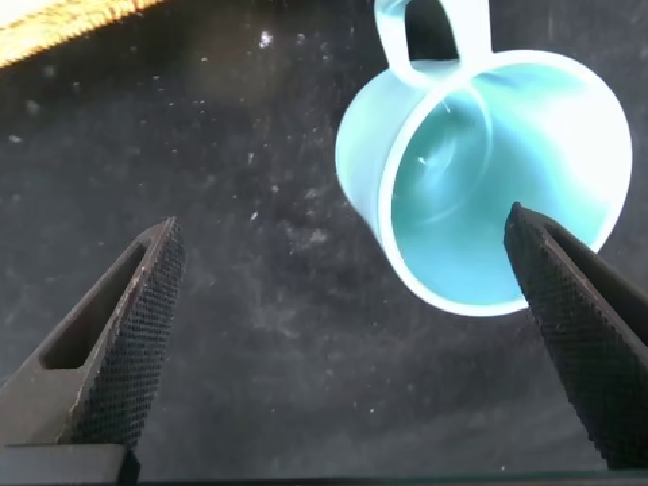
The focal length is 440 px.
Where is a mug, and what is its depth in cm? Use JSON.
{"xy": [479, 176], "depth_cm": 19.6}
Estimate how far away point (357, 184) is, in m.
0.158
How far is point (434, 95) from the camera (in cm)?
11.2
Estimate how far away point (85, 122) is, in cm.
18.8
